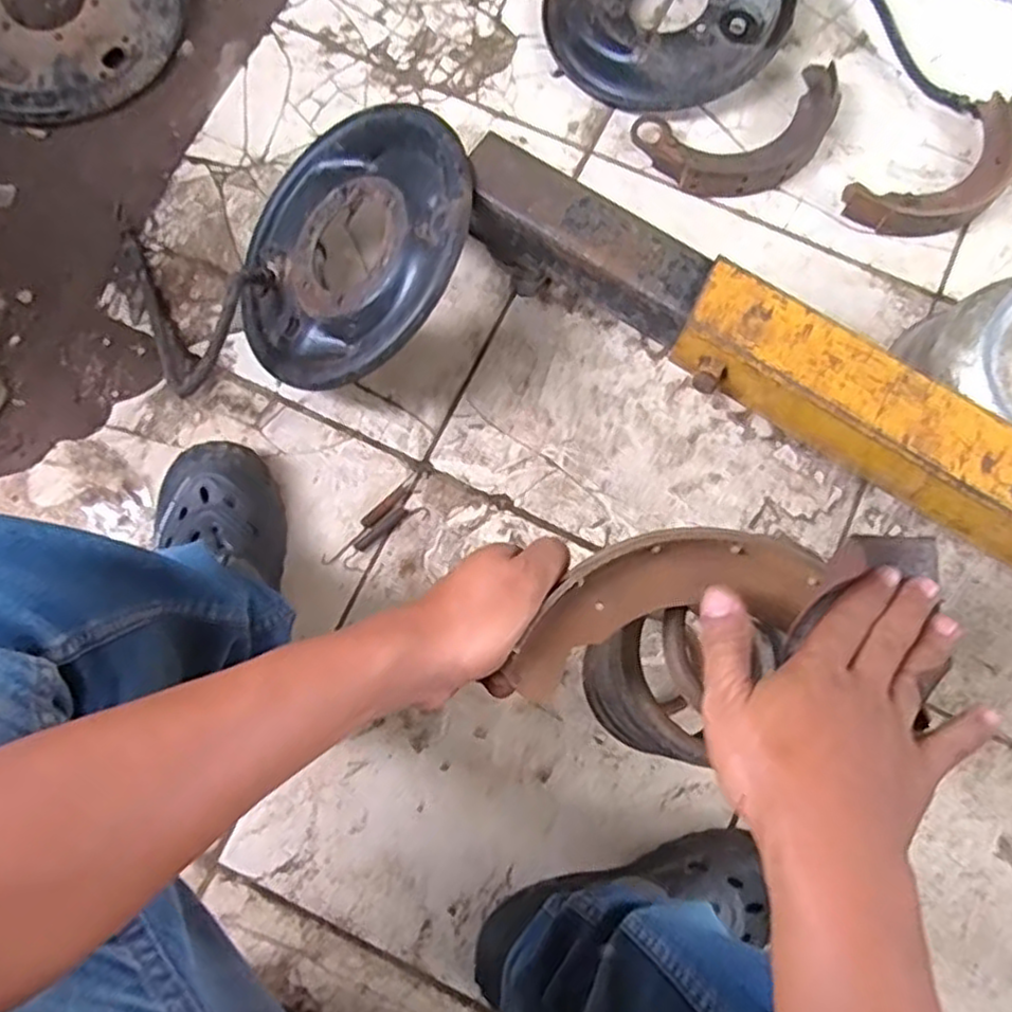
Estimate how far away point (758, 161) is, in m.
0.798
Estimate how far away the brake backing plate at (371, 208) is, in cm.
69.3
